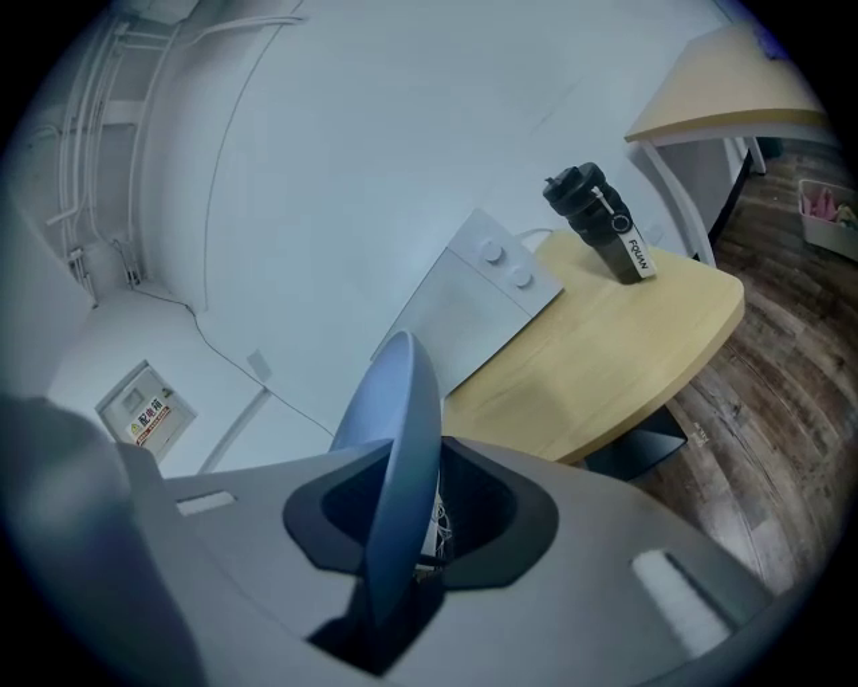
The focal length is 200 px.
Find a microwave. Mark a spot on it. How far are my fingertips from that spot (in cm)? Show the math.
Where the fingertips would meet: at (414, 435), depth ≈ 10.7 cm
Microwave: at (480, 306), depth ≈ 41.5 cm
Ahead = object depth - fingertip depth = 41.5 - 10.7 = 30.8 cm
Right of the fingertips ≈ 11.9 cm
Down from the fingertips ≈ -12.4 cm
Straight-line distance = √(ahead² + right² + down²) = √(30.8² + 11.9² + (-12.4)²) = 35.3 cm
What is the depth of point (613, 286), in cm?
26.5
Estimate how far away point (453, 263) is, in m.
0.38
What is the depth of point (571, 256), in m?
0.40
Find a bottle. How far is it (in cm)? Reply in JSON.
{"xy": [599, 222], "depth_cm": 18.8}
